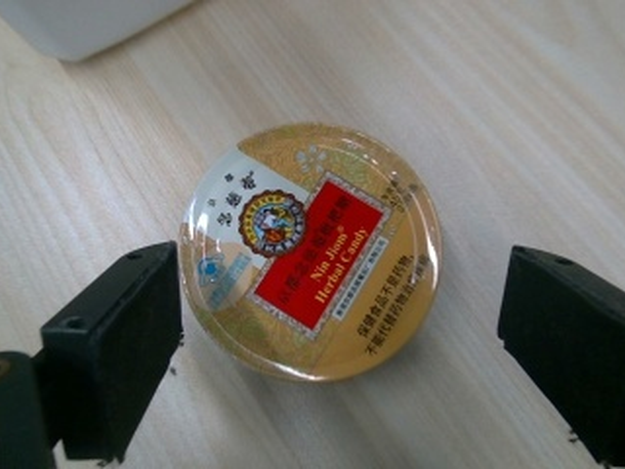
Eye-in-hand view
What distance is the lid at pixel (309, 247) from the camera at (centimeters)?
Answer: 11.2 centimeters.
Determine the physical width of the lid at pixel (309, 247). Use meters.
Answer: Somewhere near 0.068 meters.
